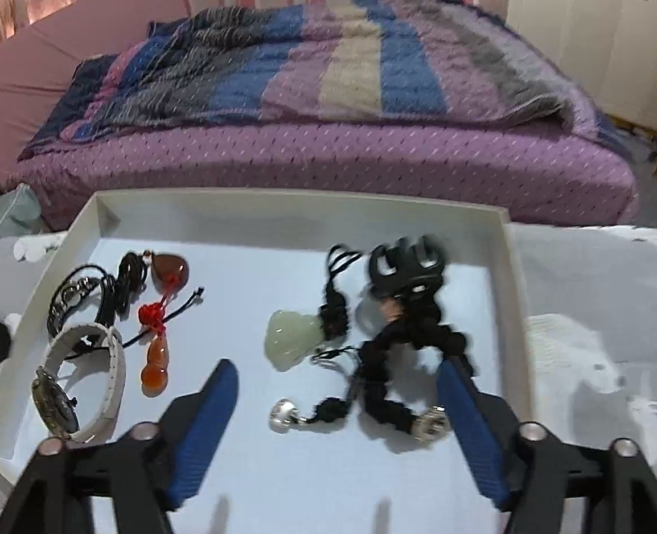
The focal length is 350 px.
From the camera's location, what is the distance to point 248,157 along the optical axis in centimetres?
82.8

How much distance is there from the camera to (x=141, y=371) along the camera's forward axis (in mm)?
186

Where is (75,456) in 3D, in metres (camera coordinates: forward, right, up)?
(0.063, -0.065, -0.048)

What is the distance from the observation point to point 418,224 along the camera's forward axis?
0.224 m

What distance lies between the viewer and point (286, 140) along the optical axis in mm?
820

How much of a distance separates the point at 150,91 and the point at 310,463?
1287 millimetres

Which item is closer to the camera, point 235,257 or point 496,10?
point 235,257

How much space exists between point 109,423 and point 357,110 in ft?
2.708

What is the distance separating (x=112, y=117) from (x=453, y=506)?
4.284 feet

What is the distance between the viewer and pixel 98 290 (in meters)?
0.233

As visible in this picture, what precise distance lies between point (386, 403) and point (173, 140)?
944 millimetres

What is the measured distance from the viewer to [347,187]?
33.48 inches

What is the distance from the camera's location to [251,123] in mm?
852

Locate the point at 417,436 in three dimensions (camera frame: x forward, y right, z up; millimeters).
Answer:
(157, 44, -85)

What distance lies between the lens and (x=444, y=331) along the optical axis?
0.169 metres

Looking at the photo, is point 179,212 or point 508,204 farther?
point 508,204

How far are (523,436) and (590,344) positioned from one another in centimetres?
17.0

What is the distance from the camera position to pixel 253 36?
1189 millimetres

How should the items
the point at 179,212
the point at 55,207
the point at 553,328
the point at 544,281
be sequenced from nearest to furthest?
the point at 553,328
the point at 544,281
the point at 179,212
the point at 55,207

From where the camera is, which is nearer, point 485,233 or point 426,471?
point 426,471

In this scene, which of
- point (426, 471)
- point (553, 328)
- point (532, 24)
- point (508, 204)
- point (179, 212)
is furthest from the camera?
point (532, 24)

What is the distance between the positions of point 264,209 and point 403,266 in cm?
10.6

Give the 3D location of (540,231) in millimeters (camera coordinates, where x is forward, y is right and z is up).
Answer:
(241, 168, 28)
